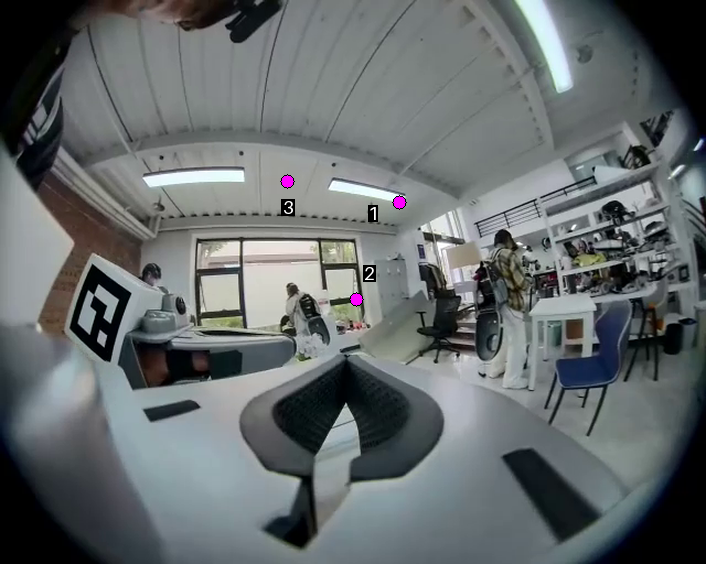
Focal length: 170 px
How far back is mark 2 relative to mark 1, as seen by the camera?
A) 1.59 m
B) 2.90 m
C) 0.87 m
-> C) 0.87 m
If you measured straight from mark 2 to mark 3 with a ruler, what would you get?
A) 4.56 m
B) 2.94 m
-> B) 2.94 m
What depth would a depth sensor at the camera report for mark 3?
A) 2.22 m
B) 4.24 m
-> A) 2.22 m
